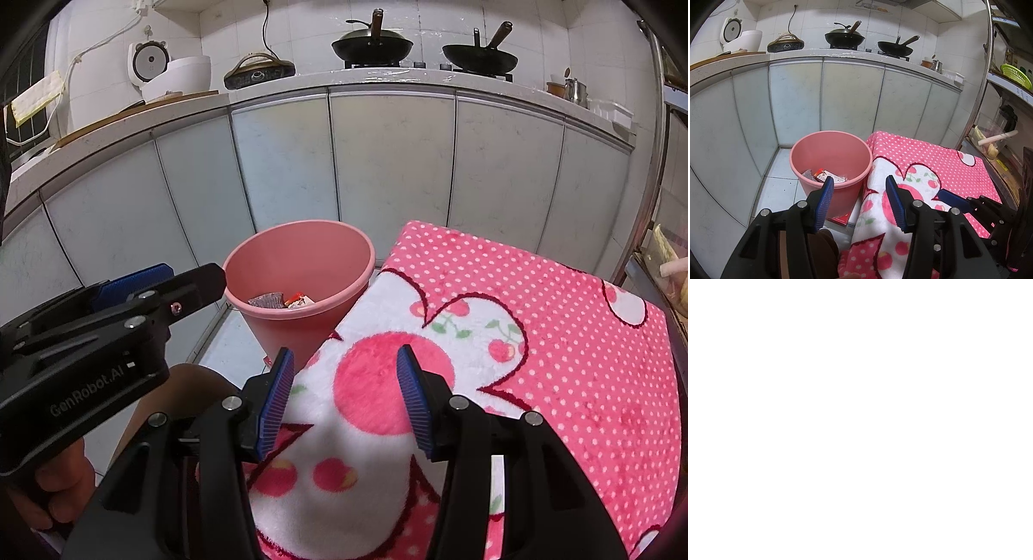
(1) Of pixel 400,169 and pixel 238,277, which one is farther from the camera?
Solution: pixel 400,169
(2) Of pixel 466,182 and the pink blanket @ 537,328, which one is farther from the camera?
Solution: pixel 466,182
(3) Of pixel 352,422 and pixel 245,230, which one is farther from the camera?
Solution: pixel 245,230
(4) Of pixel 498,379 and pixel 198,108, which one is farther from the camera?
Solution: pixel 198,108
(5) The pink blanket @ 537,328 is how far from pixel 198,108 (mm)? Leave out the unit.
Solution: 960
